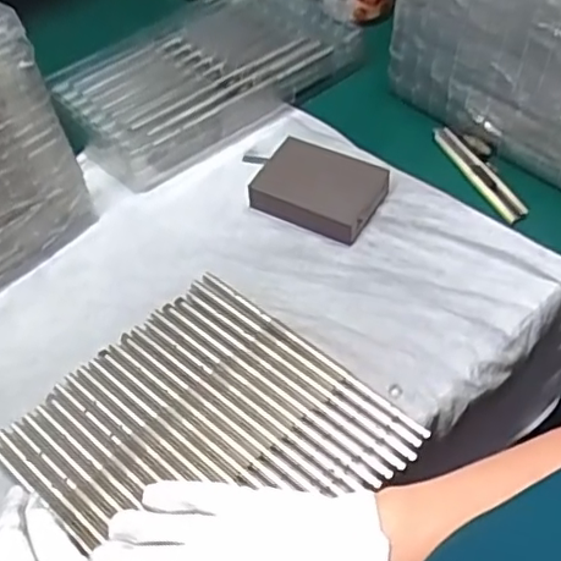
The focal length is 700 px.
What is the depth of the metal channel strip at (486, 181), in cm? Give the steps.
Edges: (438, 127), (520, 220)
True size ≈ 10.7 cm
Apparent size = √((520 − 438)² + (220 − 127)²) = 124 px
Distance from the camera = focal length × true size ÷ apparent size = 700 × 10.7 ÷ 124 = 60.4 cm
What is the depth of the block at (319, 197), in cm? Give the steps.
Edges: (263, 166), (376, 210)
True size ≈ 10.3 cm
Apparent size = √((376 − 263)² + (210 − 166)²) = 121 px
Distance from the camera = focal length × true size ÷ apparent size = 700 × 10.3 ÷ 121 = 59.6 cm
